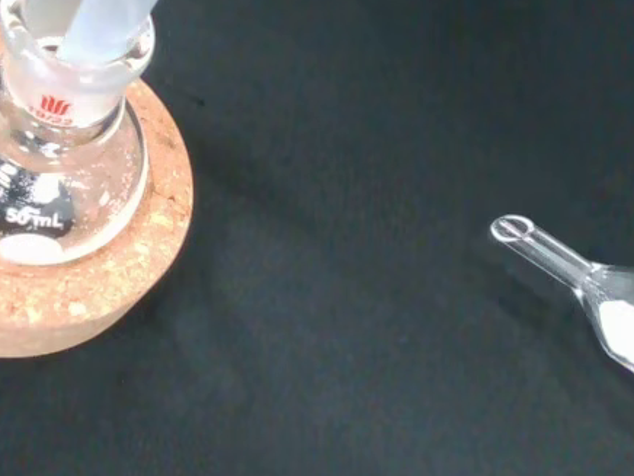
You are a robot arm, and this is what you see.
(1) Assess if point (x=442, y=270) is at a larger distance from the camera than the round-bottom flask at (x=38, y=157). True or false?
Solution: True
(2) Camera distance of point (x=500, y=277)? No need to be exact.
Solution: It's 31 centimeters away.
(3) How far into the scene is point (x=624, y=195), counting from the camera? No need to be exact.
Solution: Close to 35 centimeters.
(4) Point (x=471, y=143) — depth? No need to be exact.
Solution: Around 32 centimeters.
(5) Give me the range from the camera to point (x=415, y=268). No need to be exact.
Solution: 29 centimeters, roughly.
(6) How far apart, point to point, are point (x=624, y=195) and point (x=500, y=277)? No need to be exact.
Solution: About 8 centimeters, straight-line.
